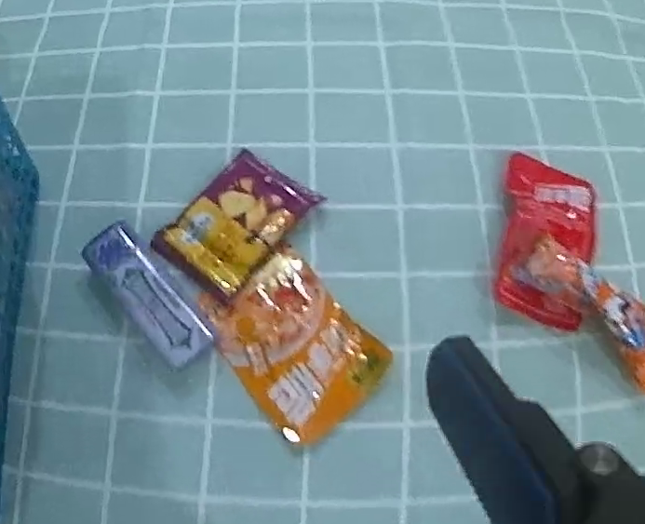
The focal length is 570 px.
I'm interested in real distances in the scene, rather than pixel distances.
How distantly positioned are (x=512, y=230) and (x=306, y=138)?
11.8 centimetres

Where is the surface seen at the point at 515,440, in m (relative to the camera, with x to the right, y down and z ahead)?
(0.031, 0.028, 0.082)

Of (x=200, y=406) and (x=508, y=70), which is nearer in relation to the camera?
(x=200, y=406)

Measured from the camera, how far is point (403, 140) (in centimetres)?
30.2

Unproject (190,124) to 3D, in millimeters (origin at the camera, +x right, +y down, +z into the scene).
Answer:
(-72, -75, 301)

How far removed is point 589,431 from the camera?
0.25 m

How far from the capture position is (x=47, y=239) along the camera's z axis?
273mm

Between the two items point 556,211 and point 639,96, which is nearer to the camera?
point 556,211

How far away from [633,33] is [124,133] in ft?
1.14

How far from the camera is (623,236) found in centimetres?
28.7

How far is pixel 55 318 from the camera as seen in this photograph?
26.0cm

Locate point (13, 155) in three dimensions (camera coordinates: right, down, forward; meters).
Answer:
(-0.147, -0.049, 0.242)

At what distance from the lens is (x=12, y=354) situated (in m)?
0.25

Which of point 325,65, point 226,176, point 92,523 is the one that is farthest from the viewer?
point 325,65

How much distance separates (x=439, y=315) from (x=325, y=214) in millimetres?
76

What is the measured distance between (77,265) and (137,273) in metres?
0.04

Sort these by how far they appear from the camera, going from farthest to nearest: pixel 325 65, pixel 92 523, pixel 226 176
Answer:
pixel 325 65, pixel 226 176, pixel 92 523

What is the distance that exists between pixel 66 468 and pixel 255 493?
8.8 centimetres

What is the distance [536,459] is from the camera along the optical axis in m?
0.08

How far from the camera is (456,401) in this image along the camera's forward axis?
0.330 feet

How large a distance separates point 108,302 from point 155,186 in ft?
0.22

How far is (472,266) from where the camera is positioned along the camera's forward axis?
27.9 centimetres
